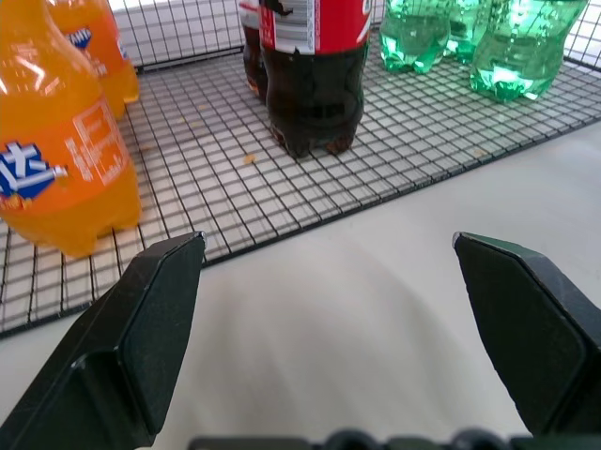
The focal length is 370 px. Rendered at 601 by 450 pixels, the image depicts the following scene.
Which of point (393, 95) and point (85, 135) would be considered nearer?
point (85, 135)

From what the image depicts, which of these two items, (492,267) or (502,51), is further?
(502,51)

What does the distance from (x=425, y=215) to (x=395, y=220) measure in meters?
0.019

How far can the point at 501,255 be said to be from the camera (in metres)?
0.082

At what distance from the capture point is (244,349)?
154 millimetres

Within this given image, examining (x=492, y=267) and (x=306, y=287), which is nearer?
(x=492, y=267)

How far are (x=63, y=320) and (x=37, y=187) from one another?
60mm

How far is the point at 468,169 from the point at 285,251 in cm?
13.6

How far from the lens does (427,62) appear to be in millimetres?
330

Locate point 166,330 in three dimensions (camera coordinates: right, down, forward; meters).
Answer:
(-0.028, 0.022, 0.076)

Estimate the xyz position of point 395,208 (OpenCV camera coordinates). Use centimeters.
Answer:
(5.6, -1.0, 21.7)

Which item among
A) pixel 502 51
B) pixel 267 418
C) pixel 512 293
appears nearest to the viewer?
pixel 512 293

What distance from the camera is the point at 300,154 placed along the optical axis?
24.1cm

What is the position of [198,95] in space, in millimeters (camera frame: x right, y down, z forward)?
(-90, -117, 329)

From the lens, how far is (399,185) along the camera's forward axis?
0.230 m

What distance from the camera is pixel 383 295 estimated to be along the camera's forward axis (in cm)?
17.2

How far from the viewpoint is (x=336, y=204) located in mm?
217

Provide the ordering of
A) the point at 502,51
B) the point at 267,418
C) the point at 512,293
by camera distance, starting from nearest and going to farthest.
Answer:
the point at 512,293
the point at 267,418
the point at 502,51

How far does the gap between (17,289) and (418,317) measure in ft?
0.620

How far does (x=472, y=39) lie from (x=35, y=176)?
1.110 feet

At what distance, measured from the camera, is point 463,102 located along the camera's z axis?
0.309 m

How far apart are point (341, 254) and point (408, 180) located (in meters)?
0.077

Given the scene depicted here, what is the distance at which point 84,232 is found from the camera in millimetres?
180
